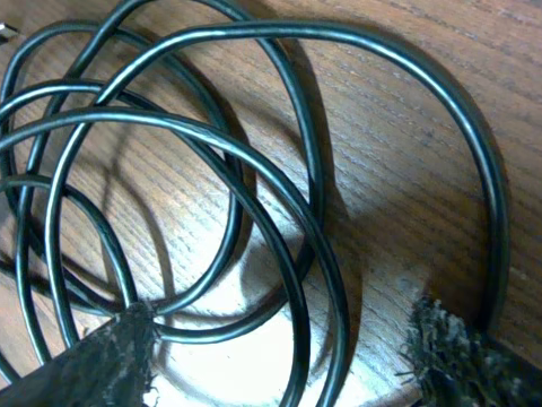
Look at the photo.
Range to pixel column 52, row 107? Answer in centimetres. Roughly is fine.
approx. 14 cm
Estimate how far pixel column 106, row 343 lies from pixel column 285, row 323 in the physical scene. Answer in centimetres. Roughly is fine.
approx. 6 cm
depth from camera for pixel column 378, row 76
Answer in centimetres. Roughly is fine.
approx. 10 cm
